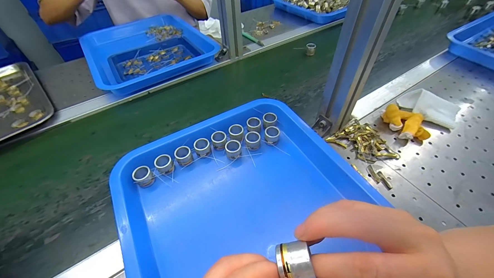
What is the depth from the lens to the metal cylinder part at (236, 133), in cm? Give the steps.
Opposite edges: (238, 124), (238, 141)
True span across the view ≈ 2.9 cm
Span in the image = 141 - 124 = 17 px
Focal length ≈ 210 px
Distance from the camera = focal length · true span / span in the image = 210 · 2.9 / 17 = 35.8 cm
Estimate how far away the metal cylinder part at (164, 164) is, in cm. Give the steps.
Opposite edges: (153, 164), (174, 164)
True span across the view ≈ 3.1 cm
Span in the image = 174 - 153 = 21 px
Distance from the camera = focal length · true span / span in the image = 210 · 3.1 / 21 = 31.0 cm
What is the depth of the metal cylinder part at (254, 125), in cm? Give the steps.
Opposite edges: (254, 116), (254, 131)
True span across the view ≈ 2.5 cm
Span in the image = 131 - 116 = 15 px
Distance from the camera = focal length · true span / span in the image = 210 · 2.5 / 15 = 35.0 cm
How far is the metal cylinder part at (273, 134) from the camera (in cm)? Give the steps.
Opposite edges: (272, 125), (272, 145)
True span across the view ≈ 3.2 cm
Span in the image = 145 - 125 = 20 px
Distance from the camera = focal length · true span / span in the image = 210 · 3.2 / 20 = 33.6 cm
